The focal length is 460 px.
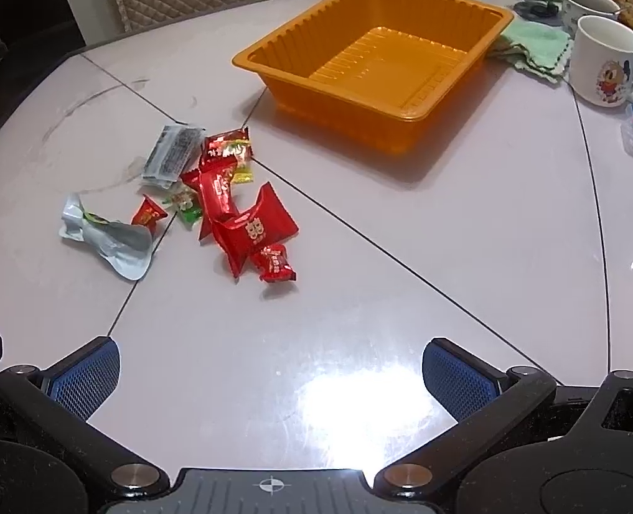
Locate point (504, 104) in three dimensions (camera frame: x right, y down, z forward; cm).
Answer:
(21.1, -16.4, 46.7)

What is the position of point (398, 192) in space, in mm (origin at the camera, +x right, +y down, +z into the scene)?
(73, -56, 404)

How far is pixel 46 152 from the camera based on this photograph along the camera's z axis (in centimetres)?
49.9

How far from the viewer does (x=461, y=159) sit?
42.3cm

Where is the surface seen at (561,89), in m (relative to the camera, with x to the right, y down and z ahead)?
(0.298, -0.194, 0.478)

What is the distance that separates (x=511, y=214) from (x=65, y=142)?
20.00 inches

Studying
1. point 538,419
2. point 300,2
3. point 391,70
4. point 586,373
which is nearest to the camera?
point 538,419

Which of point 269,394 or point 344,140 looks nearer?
point 269,394

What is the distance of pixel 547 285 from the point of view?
335mm

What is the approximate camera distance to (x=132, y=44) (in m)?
0.642

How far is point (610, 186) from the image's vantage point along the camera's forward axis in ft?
1.266

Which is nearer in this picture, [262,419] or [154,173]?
[262,419]

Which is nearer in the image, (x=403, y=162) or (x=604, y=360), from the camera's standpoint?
(x=604, y=360)

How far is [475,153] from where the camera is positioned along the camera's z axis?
425 mm

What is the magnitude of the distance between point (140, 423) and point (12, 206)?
0.318m

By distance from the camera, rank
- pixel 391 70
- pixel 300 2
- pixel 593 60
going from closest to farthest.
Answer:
1. pixel 593 60
2. pixel 391 70
3. pixel 300 2

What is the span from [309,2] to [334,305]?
21.18 inches

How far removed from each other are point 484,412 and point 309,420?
23.6 centimetres

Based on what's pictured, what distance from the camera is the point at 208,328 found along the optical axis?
0.342 m

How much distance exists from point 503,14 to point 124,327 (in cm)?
52.3

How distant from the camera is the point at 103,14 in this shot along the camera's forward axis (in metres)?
1.317

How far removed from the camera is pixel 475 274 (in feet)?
1.143

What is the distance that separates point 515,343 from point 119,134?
0.465 meters
